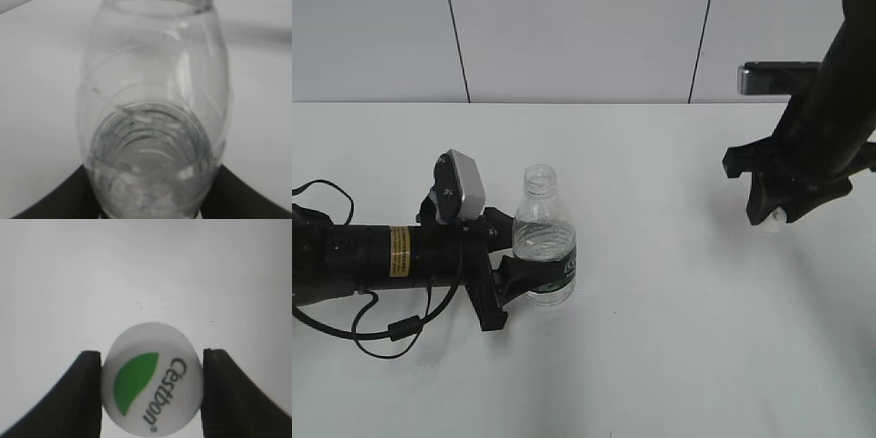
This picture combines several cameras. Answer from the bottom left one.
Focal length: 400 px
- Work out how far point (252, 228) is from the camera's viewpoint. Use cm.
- about 21.2cm
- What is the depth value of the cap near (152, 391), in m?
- about 0.119m
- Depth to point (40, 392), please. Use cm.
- about 25.5cm
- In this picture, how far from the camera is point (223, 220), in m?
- about 0.212m
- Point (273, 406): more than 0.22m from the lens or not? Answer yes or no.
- no
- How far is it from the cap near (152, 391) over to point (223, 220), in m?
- about 0.127m
